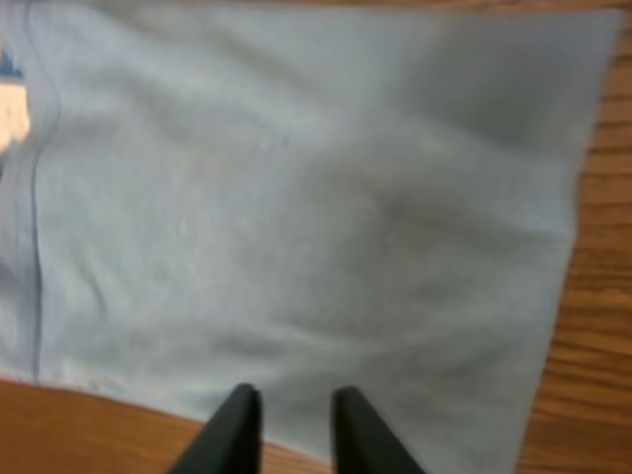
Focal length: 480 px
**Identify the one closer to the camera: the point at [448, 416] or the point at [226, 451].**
point at [226, 451]

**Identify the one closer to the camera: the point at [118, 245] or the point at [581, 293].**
point at [581, 293]

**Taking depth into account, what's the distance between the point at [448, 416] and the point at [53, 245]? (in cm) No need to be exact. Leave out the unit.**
19

